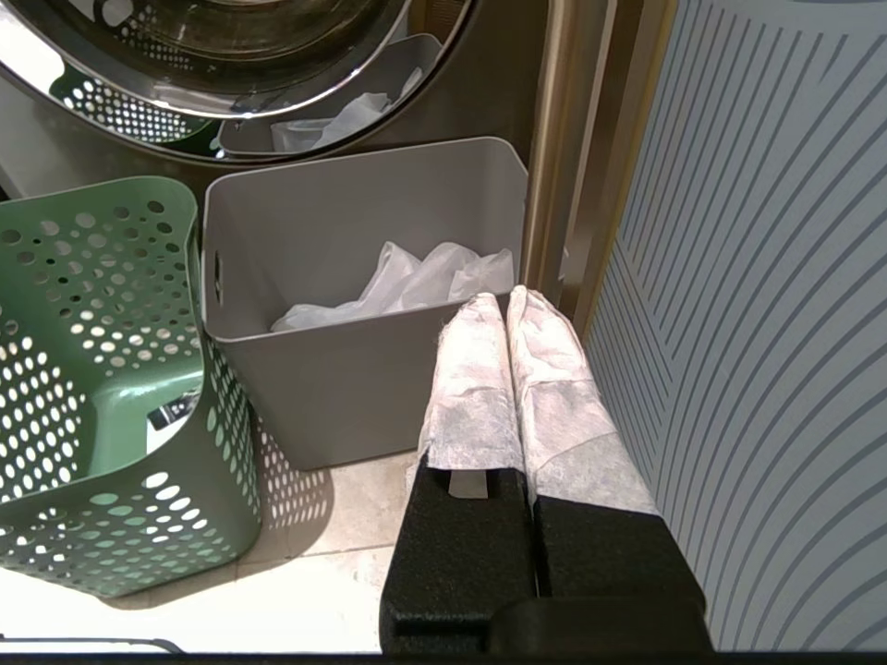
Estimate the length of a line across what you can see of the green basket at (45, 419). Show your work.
True size: about 42.2 cm
Edge pixels: (3, 204), (79, 589)
Size in the image = sqrt((79 - 3)^2 + (589 - 204)^2) = 392 px
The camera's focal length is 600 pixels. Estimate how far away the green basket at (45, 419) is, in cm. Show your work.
Depth = focal length * true size / size in the image = 600 * 42.2 / 392 = 64.6 cm
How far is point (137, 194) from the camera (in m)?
0.68
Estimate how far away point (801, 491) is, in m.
0.24
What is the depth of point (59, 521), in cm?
48.0
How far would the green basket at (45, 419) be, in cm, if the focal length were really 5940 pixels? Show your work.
Depth = focal length * true size / size in the image = 5940 * 42.2 / 392 = 639.5 cm
